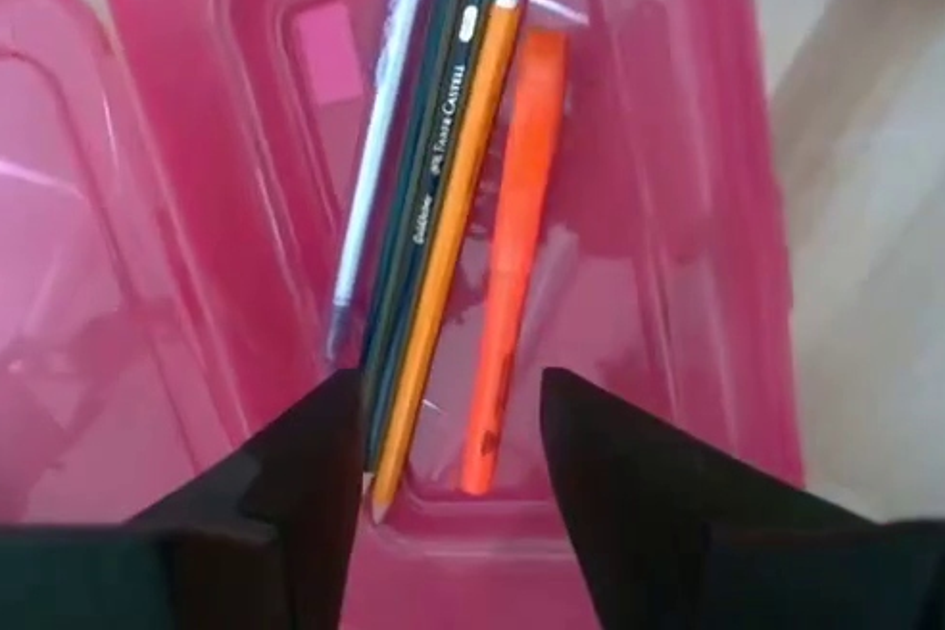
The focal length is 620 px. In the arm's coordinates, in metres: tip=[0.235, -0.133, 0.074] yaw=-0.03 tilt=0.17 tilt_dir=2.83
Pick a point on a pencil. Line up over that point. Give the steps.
Pencil: at (506, 8)
Where the gripper would land: (478, 276)
Offset right in the image ≈ 0.005 m
Offset up in the image ≈ 0.071 m
Image right, in the arm's axes = (cos(yaw), sin(yaw)) = (cos(-0.03), sin(-0.03)) = (1.000, -0.030)
Image up, in the arm's axes = (-sin(yaw), cos(yaw)) = (0.030, 1.000)
Move = offset right × image right + offset up × image up = 0.005 × (1.000, -0.030) + 0.071 × (0.030, 1.000) = (0.007, 0.071) m
Target = tip + move = (0.235, -0.133) + (0.007, 0.071) = (0.242, -0.062) m
Length of the move = √(0.007² + 0.071²) = 0.071 m
Lined up before the move (within 0.02 m)? 0.071 ≥ 0.02, so no
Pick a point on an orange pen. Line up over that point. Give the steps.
Orange pen: at (544, 50)
Where the gripper would land: (478, 276)
Offset right in the image ≈ 0.015 m
Offset up in the image ≈ 0.061 m
Image right, in the arm's axes = (cos(yaw), sin(yaw)) = (cos(-0.03), sin(-0.03)) = (1.000, -0.030)
Image up, in the arm's axes = (-sin(yaw), cos(yaw)) = (0.030, 1.000)
Move = offset right × image right + offset up × image up = 0.015 × (1.000, -0.030) + 0.061 × (0.030, 1.000) = (0.017, 0.061) m
Target = tip + move = (0.235, -0.133) + (0.017, 0.061) = (0.252, -0.072) m
Length of the move = √(0.017² + 0.061²) = 0.063 m
Lined up before the move (within 0.02 m)? 0.063 ≥ 0.02, so no
